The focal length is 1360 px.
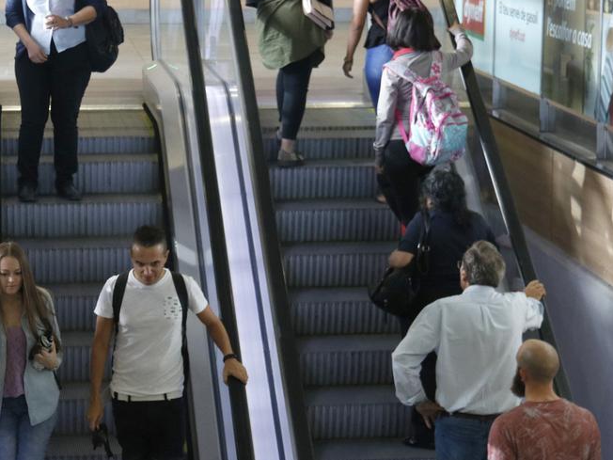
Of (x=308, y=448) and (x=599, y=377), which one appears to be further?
(x=599, y=377)

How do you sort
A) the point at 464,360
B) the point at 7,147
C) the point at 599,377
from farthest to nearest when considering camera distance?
the point at 7,147 > the point at 599,377 > the point at 464,360

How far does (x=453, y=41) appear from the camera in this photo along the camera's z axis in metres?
7.83

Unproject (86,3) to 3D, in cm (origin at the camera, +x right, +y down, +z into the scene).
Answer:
(-121, -124, 747)

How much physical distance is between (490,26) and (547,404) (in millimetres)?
4747

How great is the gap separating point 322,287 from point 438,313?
2.21 meters

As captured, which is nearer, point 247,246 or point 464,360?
point 464,360

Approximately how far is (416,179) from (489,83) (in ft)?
6.45

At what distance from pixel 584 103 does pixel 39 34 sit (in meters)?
2.96

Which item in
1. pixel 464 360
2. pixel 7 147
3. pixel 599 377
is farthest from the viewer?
pixel 7 147

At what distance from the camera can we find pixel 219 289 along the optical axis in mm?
5969

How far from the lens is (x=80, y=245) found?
7728 millimetres

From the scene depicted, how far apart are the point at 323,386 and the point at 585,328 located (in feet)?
4.52

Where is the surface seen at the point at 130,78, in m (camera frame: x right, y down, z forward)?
(-1.36, -1.17, 10.53)

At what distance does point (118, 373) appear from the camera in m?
5.32

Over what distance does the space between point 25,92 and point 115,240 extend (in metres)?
0.98

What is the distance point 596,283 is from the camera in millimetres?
6932

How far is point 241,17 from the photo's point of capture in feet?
23.2

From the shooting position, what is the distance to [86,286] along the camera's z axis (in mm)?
7583

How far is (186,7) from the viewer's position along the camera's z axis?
754 centimetres

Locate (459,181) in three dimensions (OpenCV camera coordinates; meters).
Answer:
(0.68, -0.22, 6.07)

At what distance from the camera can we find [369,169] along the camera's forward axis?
26.0 ft

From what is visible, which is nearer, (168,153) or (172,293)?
(172,293)
